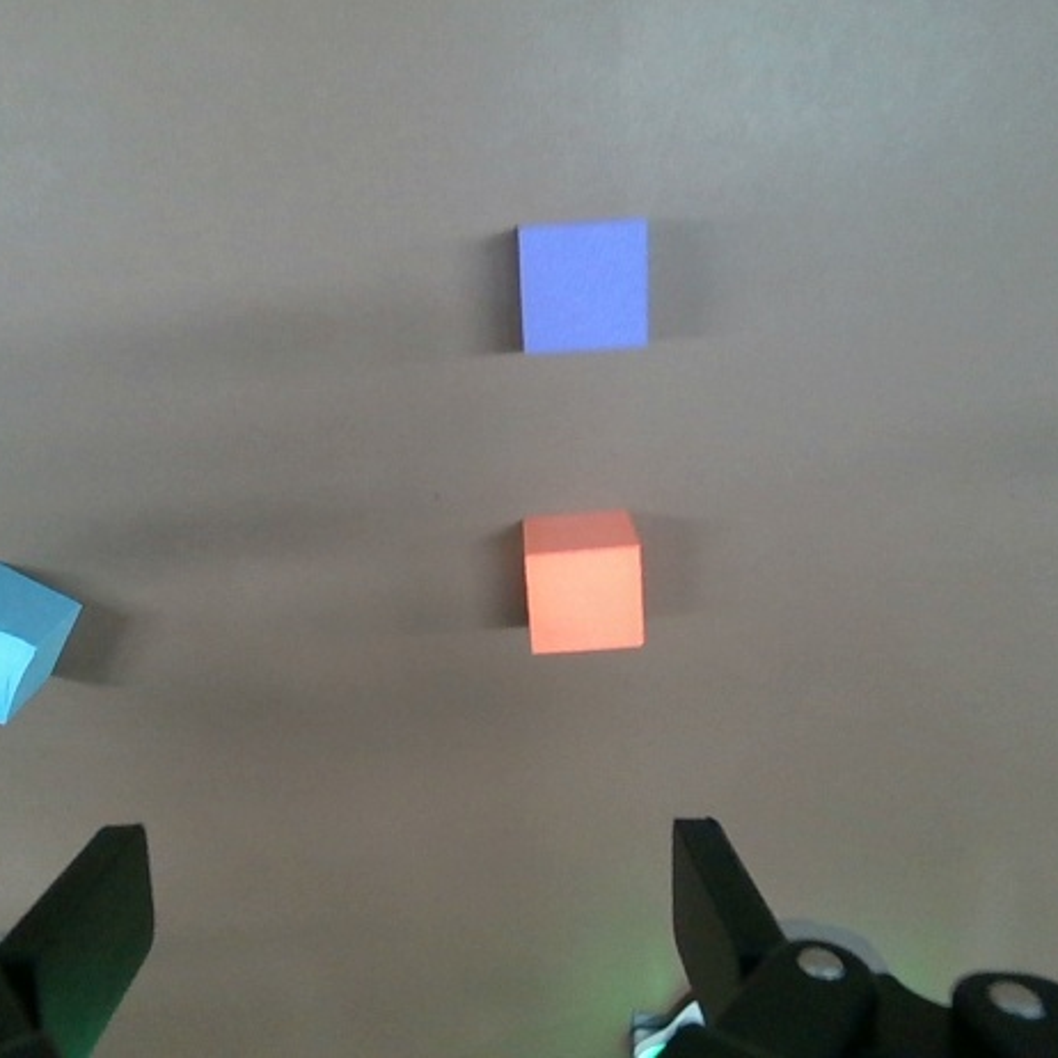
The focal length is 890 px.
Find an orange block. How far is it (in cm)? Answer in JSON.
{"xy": [585, 559], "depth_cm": 47.9}
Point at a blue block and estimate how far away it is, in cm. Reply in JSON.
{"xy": [3, 624], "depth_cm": 50.3}
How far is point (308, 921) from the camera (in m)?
0.65
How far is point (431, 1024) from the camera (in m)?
0.68
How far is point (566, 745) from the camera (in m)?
0.59
